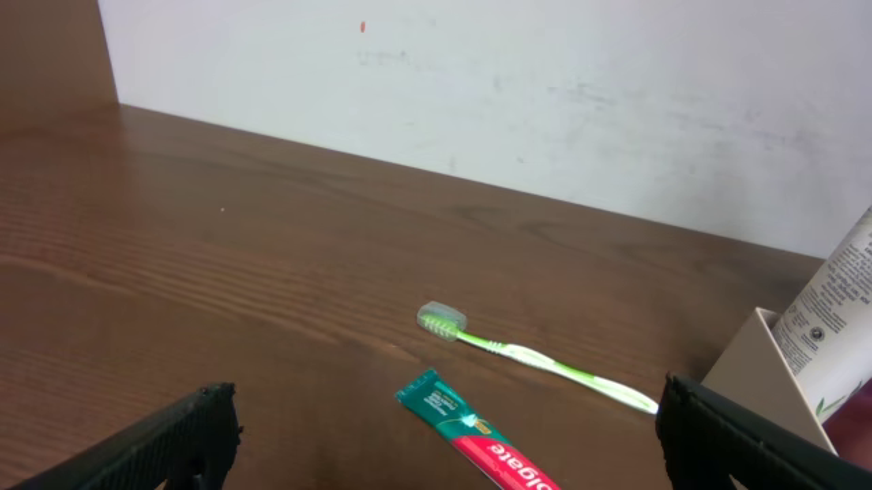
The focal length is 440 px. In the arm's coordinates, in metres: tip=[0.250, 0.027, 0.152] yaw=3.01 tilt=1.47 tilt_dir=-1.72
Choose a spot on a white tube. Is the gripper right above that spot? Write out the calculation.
White tube: at (822, 331)
Going straight down, the gripper lands: below the image
Gap right in the image ≈ 0.227 m
Gap up in the image ≈ 0.118 m
Image right, in the arm's axes = (cos(yaw), sin(yaw)) = (cos(3.01), sin(3.01)) = (-0.991, 0.131)
Image up, in the arm's axes = (-sin(yaw), cos(yaw)) = (-0.131, -0.991)
Move = gap right × image right + gap up × image up = 0.227 × (-0.991, 0.131) + 0.118 × (-0.131, -0.991) = (-0.240, -0.087) m
Target = tip + move = (0.250, 0.027) + (-0.240, -0.087) = (0.010, -0.060) m
Distance to move = √((-0.240)² + (-0.087)²) = 0.255 m
Lined up (within 0.02 m)? 0.255 ≥ 0.02, so no
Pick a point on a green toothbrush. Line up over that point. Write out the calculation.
Green toothbrush: at (440, 319)
Going straight down, the gripper lands: below the image
Gap right in the image ≈ 0.033 m
Gap up in the image ≈ 0.207 m
Image right, in the arm's axes = (cos(yaw), sin(yaw)) = (cos(3.01), sin(3.01)) = (-0.991, 0.131)
Image up, in the arm's axes = (-sin(yaw), cos(yaw)) = (-0.131, -0.991)
Move = gap right × image right + gap up × image up = 0.033 × (-0.991, 0.131) + 0.207 × (-0.131, -0.991) = (-0.060, -0.201) m
Target = tip + move = (0.250, 0.027) + (-0.060, -0.201) = (0.190, -0.174) m
Distance to move = √((-0.060)² + (-0.201)²) = 0.210 m
Lined up before moving (within 0.02 m)? 0.210 ≥ 0.02, so no
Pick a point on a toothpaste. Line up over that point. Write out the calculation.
Toothpaste: at (428, 396)
Going straight down, the gripper lands: below the image
Gap right in the image ≈ 0.025 m
Gap up in the image ≈ 0.131 m
Image right, in the arm's axes = (cos(yaw), sin(yaw)) = (cos(3.01), sin(3.01)) = (-0.991, 0.131)
Image up, in the arm's axes = (-sin(yaw), cos(yaw)) = (-0.131, -0.991)
Move = gap right × image right + gap up × image up = 0.025 × (-0.991, 0.131) + 0.131 × (-0.131, -0.991) = (-0.042, -0.127) m
Target = tip + move = (0.250, 0.027) + (-0.042, -0.127) = (0.208, -0.100) m
Distance to move = √((-0.042)² + (-0.127)²) = 0.134 m
Lined up before moving (within 0.02 m)? 0.134 ≥ 0.02, so no
